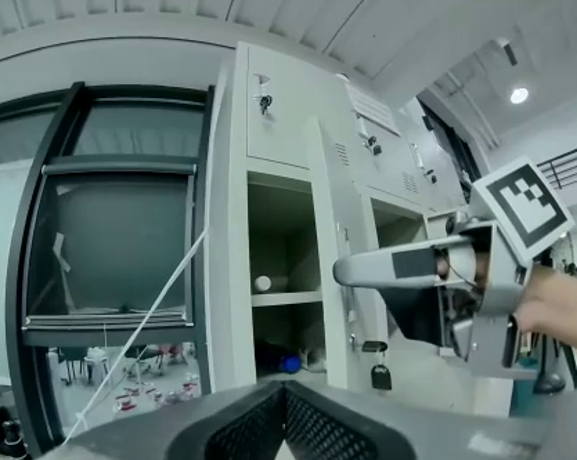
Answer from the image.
Is it point (101, 347) or point (136, 351) that's closer to the camera?
Answer:
point (101, 347)
Check whether point (328, 89) lies at a greater depth than point (410, 318).
Answer:
yep
Is point (197, 174) nearer the camera than point (435, 308), or is it the reverse?
Answer:
point (435, 308)
If I'm looking through this camera, how far away is point (107, 330) in metres? Number only.
Answer:
0.627
